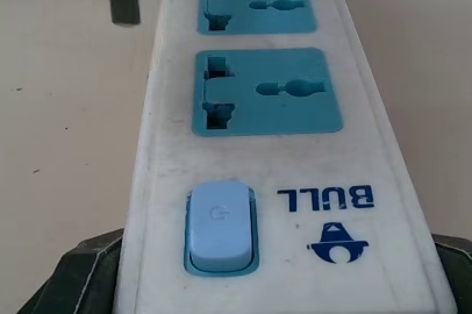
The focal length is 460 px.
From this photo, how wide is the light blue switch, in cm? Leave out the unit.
1.0
